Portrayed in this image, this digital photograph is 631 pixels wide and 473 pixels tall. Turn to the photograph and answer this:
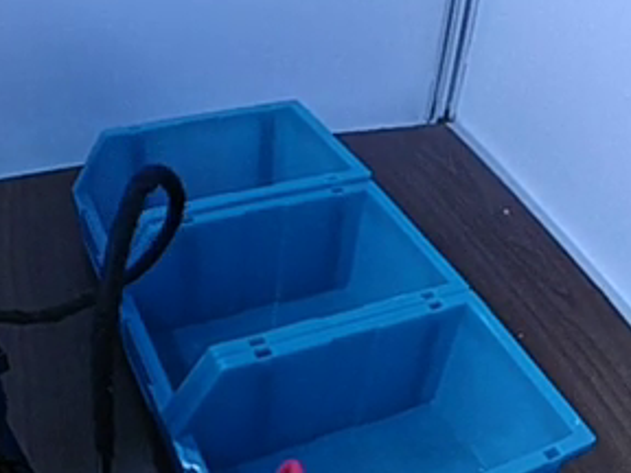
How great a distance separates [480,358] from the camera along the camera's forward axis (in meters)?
0.53

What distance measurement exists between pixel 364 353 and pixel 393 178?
392mm

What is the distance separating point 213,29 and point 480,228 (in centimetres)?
38.6

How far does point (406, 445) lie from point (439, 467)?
0.03m

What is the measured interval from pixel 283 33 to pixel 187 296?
0.42m

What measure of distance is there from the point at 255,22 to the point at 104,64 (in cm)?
18.7

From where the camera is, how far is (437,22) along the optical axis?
3.196 ft

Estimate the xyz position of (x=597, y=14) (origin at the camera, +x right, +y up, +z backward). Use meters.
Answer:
(0.304, 0.241, -0.741)

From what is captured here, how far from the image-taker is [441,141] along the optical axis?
37.89 inches

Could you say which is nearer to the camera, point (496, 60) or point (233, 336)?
point (233, 336)

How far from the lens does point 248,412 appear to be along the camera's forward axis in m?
0.50

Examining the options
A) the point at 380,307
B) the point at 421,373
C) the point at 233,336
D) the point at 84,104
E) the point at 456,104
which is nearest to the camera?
the point at 380,307

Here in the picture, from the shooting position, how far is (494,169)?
0.92m

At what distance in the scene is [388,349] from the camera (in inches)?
20.82

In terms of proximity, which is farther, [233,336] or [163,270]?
[233,336]

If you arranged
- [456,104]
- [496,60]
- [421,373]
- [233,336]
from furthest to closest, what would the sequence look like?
[456,104]
[496,60]
[233,336]
[421,373]

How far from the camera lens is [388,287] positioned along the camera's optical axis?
63.4 centimetres

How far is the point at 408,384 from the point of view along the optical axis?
1.860ft

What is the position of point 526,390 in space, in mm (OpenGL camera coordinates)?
(146, -103, -488)

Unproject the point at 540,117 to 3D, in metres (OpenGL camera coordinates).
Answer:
(0.269, 0.145, -0.861)

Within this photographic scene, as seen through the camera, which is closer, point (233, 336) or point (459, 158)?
point (233, 336)

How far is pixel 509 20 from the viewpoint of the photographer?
0.89m

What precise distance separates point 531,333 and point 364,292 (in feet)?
0.55
